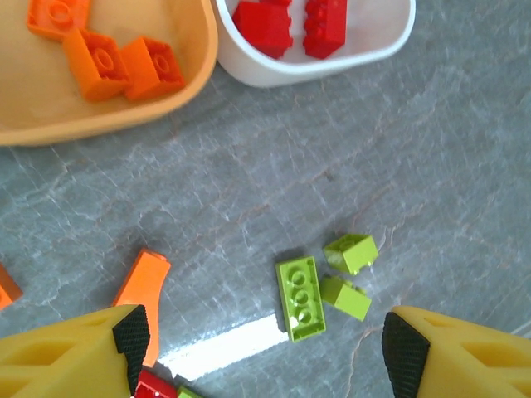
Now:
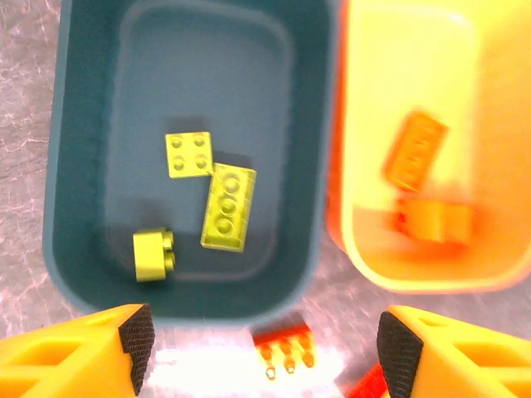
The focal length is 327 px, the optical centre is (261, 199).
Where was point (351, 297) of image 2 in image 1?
[55, 202]
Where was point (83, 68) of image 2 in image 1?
out of view
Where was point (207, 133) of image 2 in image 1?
out of view
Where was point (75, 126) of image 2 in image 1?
out of view
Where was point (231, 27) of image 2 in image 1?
out of view
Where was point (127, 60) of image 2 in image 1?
out of view
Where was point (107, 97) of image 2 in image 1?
out of view
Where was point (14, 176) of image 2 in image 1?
out of view
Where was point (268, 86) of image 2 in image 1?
out of view
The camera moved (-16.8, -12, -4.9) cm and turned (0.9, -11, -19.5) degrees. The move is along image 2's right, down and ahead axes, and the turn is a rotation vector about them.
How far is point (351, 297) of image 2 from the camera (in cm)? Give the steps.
Same point in image 1: (55, 202)
Lens distortion: small
Corrected for the turn = (55, 202) rotated by (-0.9, 11, 19.5) degrees = (142, 154)
Shift in x = 142 - 351 = -209 px
Pixels from centre = 142 - 261 = -119 px
Depth = (focal length * move right - pixels from centre * move ahead) / shift = (327 * (-16.8) - (-119) * (-4.9)) / (-209) = (-5493.6 - 583.1) / (-209) = -6076.7 / (-209) = 29.1 cm
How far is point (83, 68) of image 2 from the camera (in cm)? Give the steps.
Same point in image 1: out of view, so can't triangulate
Depth by eye ≈ 20.1 cm
